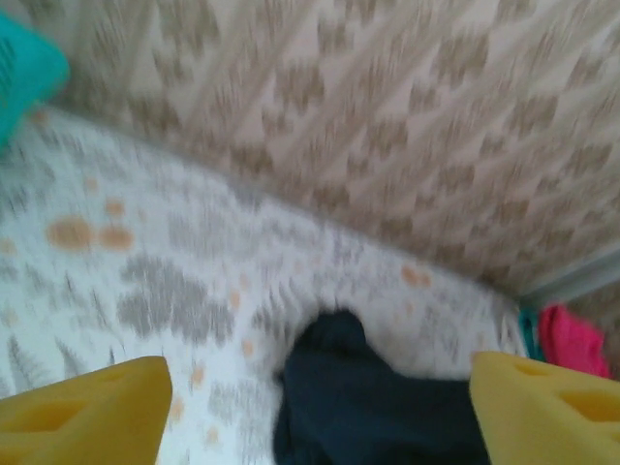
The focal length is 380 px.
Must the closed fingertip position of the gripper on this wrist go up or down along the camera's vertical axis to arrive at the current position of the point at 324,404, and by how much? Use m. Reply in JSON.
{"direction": "down", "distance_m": 0.120}

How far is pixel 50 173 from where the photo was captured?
394 millimetres

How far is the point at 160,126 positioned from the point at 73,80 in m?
0.109

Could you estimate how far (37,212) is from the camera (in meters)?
0.365

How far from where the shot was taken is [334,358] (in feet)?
1.277

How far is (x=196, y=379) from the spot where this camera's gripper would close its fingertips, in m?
0.311

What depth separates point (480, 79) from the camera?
0.463 metres

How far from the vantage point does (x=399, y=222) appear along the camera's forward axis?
2.178 ft

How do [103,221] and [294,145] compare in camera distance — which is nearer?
[103,221]

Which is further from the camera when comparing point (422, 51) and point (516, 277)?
point (516, 277)

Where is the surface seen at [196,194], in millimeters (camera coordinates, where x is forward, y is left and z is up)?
(490, 152, 51)

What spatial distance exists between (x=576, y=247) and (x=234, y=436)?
71.6 centimetres

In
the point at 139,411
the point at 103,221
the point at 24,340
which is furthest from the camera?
the point at 103,221

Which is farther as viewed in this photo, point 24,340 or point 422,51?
point 422,51

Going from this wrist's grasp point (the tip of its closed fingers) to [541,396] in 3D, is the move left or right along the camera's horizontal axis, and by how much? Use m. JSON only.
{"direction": "right", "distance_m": 0.039}

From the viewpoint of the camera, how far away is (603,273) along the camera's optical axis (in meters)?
0.749

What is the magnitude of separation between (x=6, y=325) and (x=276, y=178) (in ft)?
1.227

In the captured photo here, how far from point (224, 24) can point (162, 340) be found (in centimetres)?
33.9

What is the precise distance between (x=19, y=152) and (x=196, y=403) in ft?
1.032

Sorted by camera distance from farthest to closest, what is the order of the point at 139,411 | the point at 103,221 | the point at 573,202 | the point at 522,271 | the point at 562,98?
1. the point at 522,271
2. the point at 573,202
3. the point at 562,98
4. the point at 103,221
5. the point at 139,411

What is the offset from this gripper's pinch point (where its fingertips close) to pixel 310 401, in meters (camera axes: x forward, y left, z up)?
(0.250, 0.004, -0.120)

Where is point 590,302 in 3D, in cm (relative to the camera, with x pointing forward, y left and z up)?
(76.2, -56.6, -14.2)

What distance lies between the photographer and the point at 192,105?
1.591 feet

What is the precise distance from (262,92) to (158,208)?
192 mm

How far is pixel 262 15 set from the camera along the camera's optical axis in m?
0.404

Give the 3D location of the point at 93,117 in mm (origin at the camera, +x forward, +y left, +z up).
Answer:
(475, 279, 147)

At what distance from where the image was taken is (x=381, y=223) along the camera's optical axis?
665 millimetres
